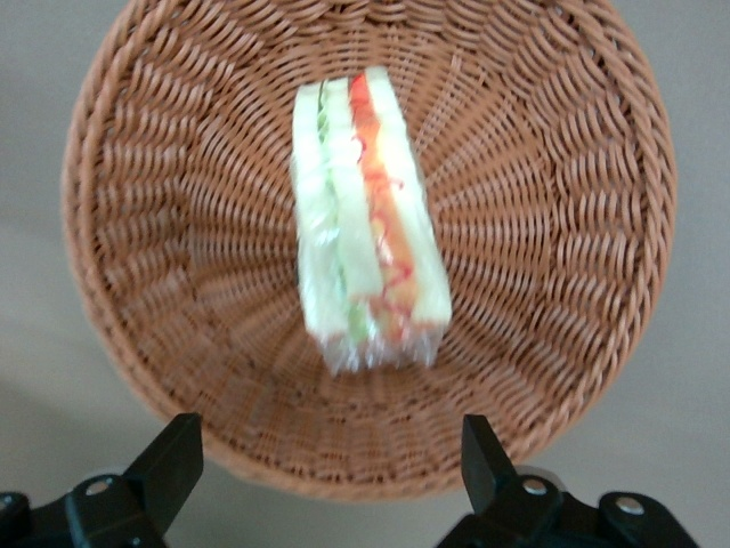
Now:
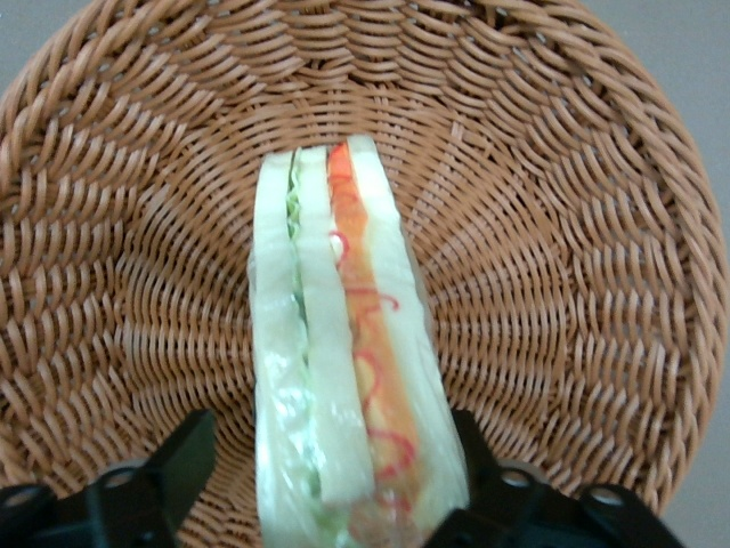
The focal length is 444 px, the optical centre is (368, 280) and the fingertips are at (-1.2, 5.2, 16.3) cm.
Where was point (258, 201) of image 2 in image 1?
[296, 117]
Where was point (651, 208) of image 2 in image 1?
[613, 118]
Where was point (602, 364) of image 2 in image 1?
[579, 258]
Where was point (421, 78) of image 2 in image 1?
[425, 17]
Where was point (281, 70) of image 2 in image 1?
[310, 14]
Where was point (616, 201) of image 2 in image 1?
[586, 115]
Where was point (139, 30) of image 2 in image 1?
out of view
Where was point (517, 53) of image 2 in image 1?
out of view
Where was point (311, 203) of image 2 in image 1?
[337, 120]
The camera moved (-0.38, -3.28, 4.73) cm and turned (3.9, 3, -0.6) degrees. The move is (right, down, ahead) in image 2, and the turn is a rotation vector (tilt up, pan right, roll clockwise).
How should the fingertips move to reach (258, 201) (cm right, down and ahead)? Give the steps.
Same point in image 1: (296, 117)
Lens distortion: small
Corrected for the turn = (296, 117) rotated by (-3.9, -3, 0.6) degrees = (275, 148)
Disparity in y = 148 - 201 = -53 px
Pixels from centre = 148 - 280 = -132 px
Depth = (focal length * move down - pixels from centre * move ahead) / disparity = (444 * (-3.28) - (-132) * 4.73) / (-53) = (-1456.32 - (-624.36)) / (-53) = -831.96 / (-53) = 15.7 cm
Right of the camera = (x - centre x) * depth / focal length = (258 - 368) * 15.7 / 444 = -3.9 cm
Down from the camera = (y - centre y) * depth / focal length = (201 - 280) * 15.7 / 444 = -2.8 cm
From the fingertips = (right, down, depth) - fingertips = (-3.9, -2.8, 15.7) - (-1.2, 5.2, 16.3) = (-2.7, -8.0, -0.6) cm
Would closing now pinch that exact spot? no
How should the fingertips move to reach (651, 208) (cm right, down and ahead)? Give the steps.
Same point in image 1: (613, 118)
Lens distortion: small
Corrected for the turn = (613, 118) rotated by (-3.9, -3, 0.6) degrees = (580, 158)
Disparity in x = 580 - 651 = -71 px
Pixels from centre = 580 - 368 = 212 px
Depth = (focal length * move right - pixels from centre * move ahead) / disparity = (444 * (-0.38) - 212 * 4.73) / (-71) = (-168.72 - 1002.76) / (-71) = -1171.48 / (-71) = 16.5 cm
Right of the camera ~ 10.7 cm
Down from the camera ~ -2.7 cm
From the fingertips = (right, down, depth) - fingertips = (10.7, -2.7, 16.5) - (-1.2, 5.2, 16.3) = (11.9, -7.9, 0.2) cm
Would closing now pinch that exact spot? no
